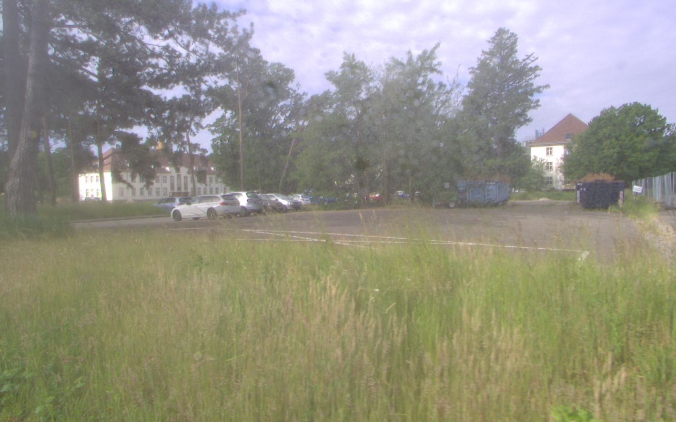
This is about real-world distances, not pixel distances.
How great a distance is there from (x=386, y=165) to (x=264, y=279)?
26490mm

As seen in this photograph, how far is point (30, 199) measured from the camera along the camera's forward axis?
1446 centimetres

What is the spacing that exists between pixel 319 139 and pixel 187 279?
27874 millimetres

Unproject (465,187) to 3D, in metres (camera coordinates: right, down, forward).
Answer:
(8.42, -1.52, 31.31)

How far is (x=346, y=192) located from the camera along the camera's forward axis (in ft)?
114

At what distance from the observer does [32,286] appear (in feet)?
16.2

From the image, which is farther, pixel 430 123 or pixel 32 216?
pixel 430 123

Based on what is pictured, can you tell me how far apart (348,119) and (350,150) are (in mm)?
2229

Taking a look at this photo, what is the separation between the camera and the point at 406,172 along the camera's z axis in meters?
29.6

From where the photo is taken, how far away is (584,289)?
4.21 meters

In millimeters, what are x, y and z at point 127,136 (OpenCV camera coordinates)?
(-19074, -6466, 41717)

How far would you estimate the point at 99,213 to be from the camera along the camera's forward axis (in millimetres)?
33336

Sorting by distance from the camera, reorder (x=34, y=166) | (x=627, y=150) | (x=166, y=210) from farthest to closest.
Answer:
(x=627, y=150), (x=166, y=210), (x=34, y=166)

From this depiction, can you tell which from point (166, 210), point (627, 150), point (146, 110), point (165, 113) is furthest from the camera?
point (627, 150)

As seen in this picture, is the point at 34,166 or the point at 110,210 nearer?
the point at 34,166

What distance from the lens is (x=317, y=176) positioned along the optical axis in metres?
35.0

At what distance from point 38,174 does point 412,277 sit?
14.6 metres

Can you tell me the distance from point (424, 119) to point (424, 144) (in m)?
2.35

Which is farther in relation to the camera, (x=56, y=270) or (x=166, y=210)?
(x=166, y=210)

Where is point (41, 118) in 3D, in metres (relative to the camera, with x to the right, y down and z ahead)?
(-9.52, -2.86, 14.70)

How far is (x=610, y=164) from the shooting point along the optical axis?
66.2 meters

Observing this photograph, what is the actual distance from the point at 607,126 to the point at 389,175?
5036cm

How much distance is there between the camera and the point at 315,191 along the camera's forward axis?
3611cm
